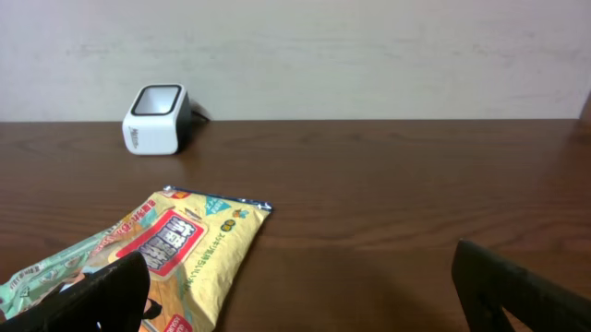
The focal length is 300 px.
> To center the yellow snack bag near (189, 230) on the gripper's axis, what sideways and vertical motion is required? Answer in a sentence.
Aligning the claw with the yellow snack bag near (189, 230) in gripper coordinates takes 4.0 in to the left and 4.2 in down.
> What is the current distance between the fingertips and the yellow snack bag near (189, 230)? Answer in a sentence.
The Euclidean distance from the gripper fingertips to the yellow snack bag near (189, 230) is 8.8 in.
